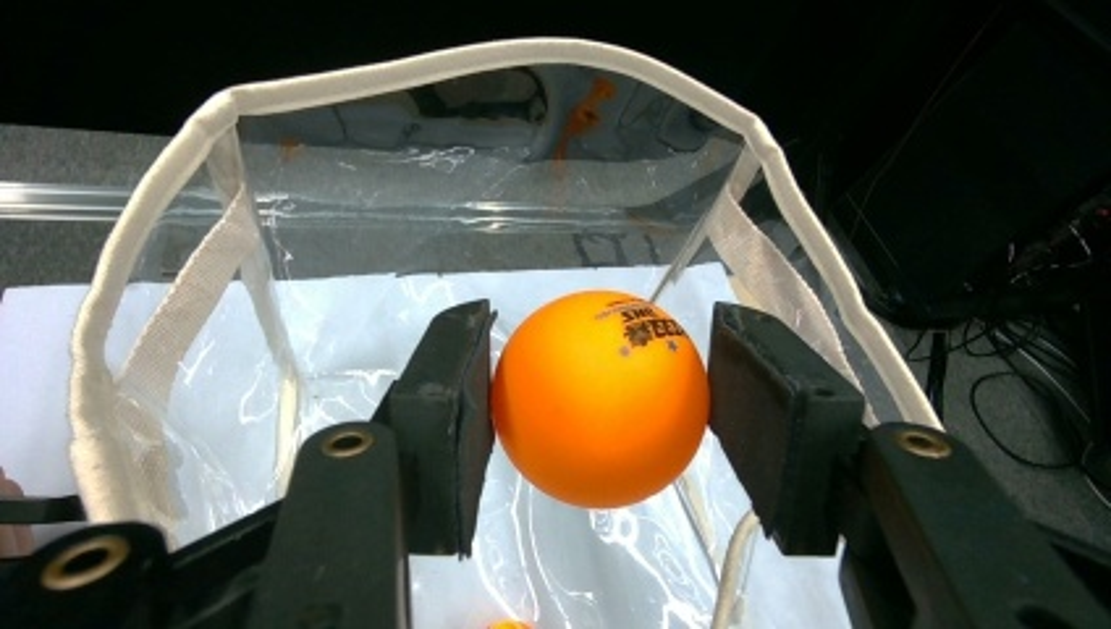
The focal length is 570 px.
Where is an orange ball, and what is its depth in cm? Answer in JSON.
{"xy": [598, 397], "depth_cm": 7.8}
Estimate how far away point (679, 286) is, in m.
0.473
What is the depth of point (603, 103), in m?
0.271
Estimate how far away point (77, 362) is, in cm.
12.3
